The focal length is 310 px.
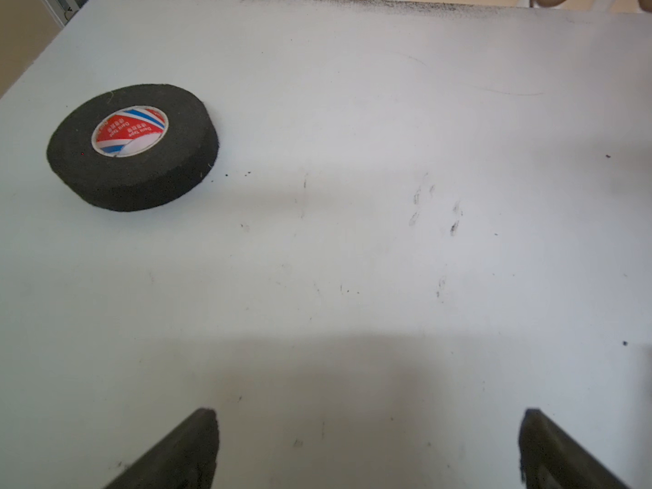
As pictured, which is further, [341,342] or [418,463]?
[341,342]

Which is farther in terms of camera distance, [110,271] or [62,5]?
[62,5]

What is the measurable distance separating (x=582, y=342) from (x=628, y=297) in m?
0.042

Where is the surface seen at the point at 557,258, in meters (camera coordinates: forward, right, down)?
(0.158, 0.134, 0.007)

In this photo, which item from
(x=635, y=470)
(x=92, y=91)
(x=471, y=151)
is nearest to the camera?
(x=635, y=470)

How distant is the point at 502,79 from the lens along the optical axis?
24.5 centimetres

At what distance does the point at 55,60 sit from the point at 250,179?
8.32 inches

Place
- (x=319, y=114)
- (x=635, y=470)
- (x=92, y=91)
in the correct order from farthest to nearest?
(x=92, y=91), (x=319, y=114), (x=635, y=470)

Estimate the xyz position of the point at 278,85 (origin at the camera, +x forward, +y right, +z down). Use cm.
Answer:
(25.5, -3.5, -11.8)

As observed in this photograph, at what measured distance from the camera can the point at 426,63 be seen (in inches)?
10.33

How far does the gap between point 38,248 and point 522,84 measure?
1.147ft

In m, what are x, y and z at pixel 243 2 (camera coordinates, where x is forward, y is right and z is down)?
(0.330, -0.079, -0.228)

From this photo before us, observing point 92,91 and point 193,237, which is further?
point 92,91

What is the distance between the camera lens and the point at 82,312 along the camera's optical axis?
0.551ft

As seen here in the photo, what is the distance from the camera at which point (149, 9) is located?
327 millimetres

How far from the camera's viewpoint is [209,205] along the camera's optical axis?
196 millimetres

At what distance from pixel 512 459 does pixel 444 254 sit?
9.4 cm

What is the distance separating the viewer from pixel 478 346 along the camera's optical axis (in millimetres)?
138

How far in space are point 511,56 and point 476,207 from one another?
18.0 cm

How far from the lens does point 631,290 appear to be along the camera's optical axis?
0.144 m

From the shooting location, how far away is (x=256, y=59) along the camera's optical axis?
27.5 cm

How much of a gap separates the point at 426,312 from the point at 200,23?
0.321 metres

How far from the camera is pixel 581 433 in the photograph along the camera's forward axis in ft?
0.379
